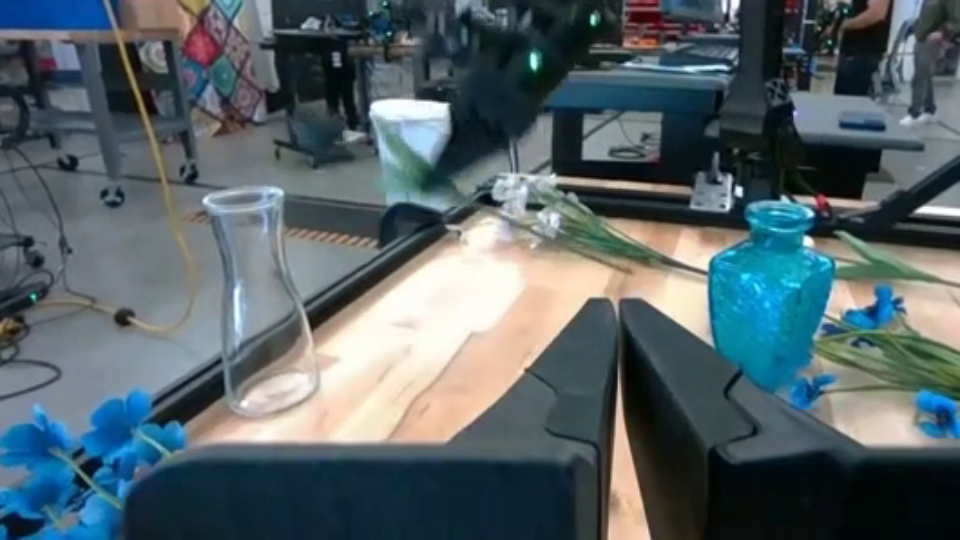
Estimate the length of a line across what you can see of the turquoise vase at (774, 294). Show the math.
True span ~ 8.2 cm
Endpoints: (708, 274), (823, 309)
Apparent span = sqrt((823 - 708)**2 + (309 - 274)**2) = 120 px
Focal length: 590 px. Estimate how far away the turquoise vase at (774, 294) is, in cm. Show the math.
Distance from the camera = focal length * true span / apparent span = 590 * 8.2 / 120 = 40.3 cm
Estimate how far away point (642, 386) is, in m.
0.086
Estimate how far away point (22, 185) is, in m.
3.552
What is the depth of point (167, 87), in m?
3.955
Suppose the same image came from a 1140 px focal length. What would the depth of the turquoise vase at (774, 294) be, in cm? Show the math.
Distance from the camera = focal length * true span / apparent span = 1140 * 8.2 / 120 = 77.9 cm
